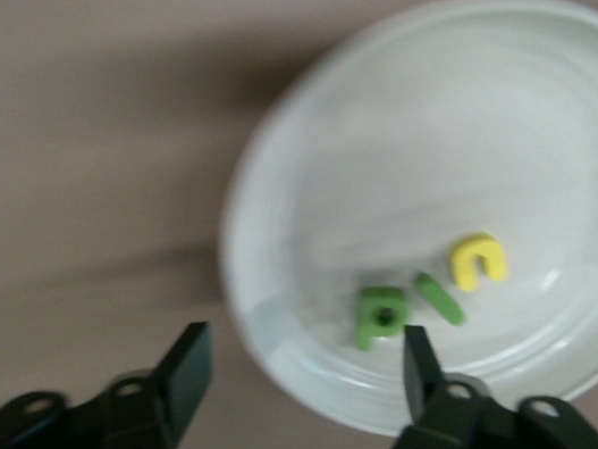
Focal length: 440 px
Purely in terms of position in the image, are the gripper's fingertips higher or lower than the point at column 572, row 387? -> higher
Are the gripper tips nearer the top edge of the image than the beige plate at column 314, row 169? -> no
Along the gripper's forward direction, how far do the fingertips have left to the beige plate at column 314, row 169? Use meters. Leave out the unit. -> 0.023
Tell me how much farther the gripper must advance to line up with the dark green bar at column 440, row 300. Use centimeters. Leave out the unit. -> 3.8
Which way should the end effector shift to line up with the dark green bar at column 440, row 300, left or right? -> right
